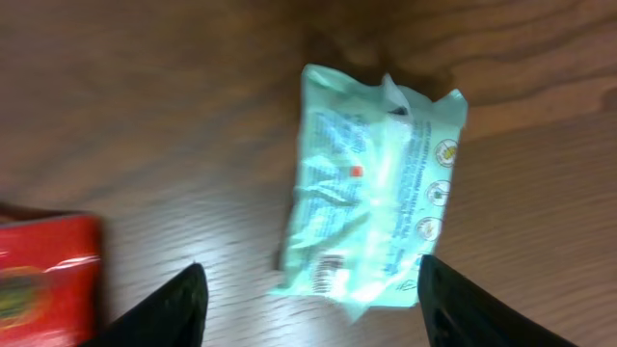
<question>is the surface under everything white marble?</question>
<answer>No, it's brown wood.</answer>
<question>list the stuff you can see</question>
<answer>A light green packet, part of a shiny red packet, a wooden surface and two black gripper tips.</answer>
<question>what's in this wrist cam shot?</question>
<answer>A pale green packet lies on a brown wooden surface, with part of a shiny red item at the left edge and two dark gripper fingertips at the bottom.</answer>
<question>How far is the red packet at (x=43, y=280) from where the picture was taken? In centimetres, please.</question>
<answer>I'd estimate 15.4 cm.</answer>
